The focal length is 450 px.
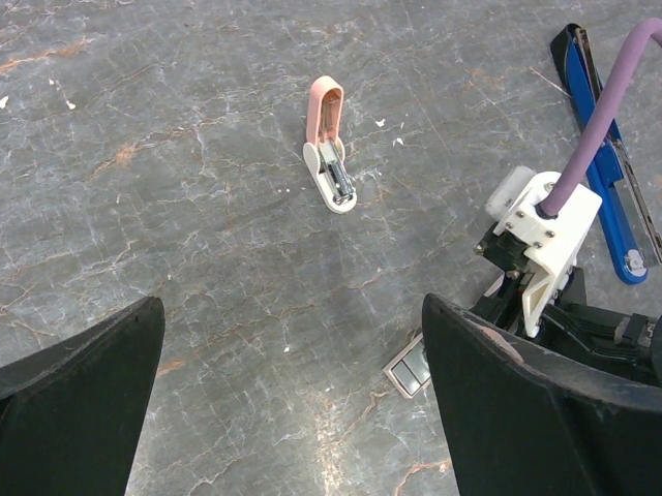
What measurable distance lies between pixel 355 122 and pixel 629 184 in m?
0.292

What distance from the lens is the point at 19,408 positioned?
0.221 ft

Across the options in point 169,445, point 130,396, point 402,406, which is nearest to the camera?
point 130,396

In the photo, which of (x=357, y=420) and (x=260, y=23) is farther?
(x=260, y=23)

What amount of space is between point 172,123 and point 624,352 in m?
0.340

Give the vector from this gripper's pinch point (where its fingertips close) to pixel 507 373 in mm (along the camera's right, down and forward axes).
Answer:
(48, 6, -58)

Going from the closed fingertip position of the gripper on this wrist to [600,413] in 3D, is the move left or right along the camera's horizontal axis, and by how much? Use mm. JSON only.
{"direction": "right", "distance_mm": 51}

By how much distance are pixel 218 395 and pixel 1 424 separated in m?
0.276

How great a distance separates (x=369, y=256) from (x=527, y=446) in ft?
1.011

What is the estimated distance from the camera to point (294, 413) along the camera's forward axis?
34.0 centimetres

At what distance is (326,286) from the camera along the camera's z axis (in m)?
0.372

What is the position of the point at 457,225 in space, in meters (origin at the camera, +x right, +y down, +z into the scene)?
(0.118, -0.021, 0.429)

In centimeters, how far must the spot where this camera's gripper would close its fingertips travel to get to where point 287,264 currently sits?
21.7

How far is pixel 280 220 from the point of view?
0.372m

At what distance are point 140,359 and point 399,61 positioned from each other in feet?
1.357

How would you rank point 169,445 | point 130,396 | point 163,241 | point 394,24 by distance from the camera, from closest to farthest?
point 130,396 → point 169,445 → point 163,241 → point 394,24

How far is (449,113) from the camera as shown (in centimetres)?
45.8

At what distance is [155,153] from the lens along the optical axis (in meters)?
0.349

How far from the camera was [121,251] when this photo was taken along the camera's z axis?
12.74 inches

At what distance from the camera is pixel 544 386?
3.10 inches

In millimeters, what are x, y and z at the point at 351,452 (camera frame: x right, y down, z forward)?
(15, 159, 347)

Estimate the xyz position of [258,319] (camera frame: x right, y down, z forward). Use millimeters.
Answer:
(-58, 56, 347)

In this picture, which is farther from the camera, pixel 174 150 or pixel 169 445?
pixel 174 150

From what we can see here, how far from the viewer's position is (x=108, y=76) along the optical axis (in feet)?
1.148

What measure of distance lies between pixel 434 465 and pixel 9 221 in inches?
14.81

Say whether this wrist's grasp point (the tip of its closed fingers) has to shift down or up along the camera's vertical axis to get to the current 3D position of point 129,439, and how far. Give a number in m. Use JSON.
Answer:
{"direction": "down", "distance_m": 0.032}

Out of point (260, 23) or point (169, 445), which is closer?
point (169, 445)
